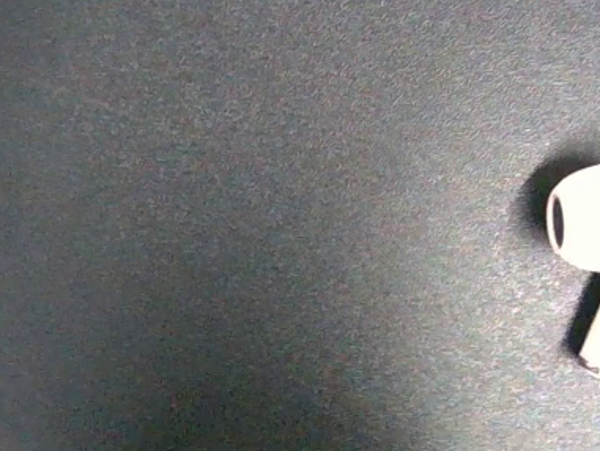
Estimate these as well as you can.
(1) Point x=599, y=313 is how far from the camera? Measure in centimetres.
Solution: 10.1 cm.
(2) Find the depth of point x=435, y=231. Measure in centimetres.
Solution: Approximately 10.0 cm.
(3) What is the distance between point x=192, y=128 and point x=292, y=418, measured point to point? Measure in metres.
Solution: ~0.046 m
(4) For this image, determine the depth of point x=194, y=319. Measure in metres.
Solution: Somewhere near 0.100 m.
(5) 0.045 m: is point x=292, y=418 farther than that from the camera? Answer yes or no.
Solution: yes
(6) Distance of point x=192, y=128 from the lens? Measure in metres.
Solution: The depth is 0.095 m.
